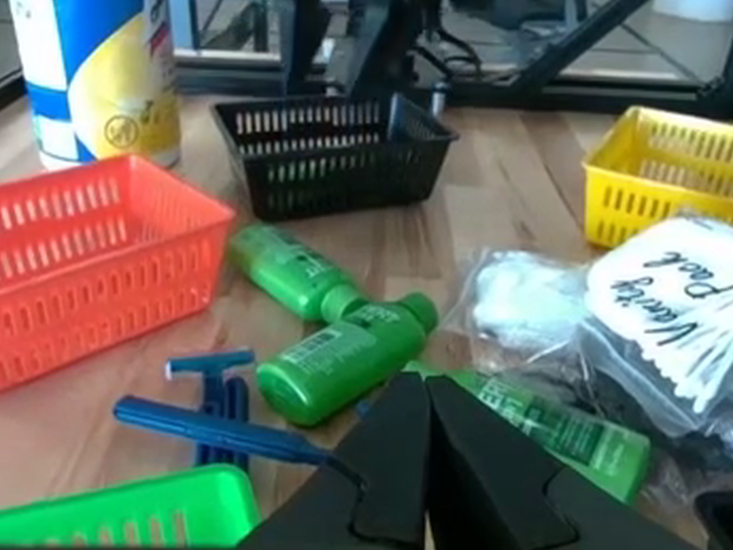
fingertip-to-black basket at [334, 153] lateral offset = 28 mm left
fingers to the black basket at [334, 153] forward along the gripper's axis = 365 mm
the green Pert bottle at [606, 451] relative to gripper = 83 mm right, 88 mm down, 130 mm forward
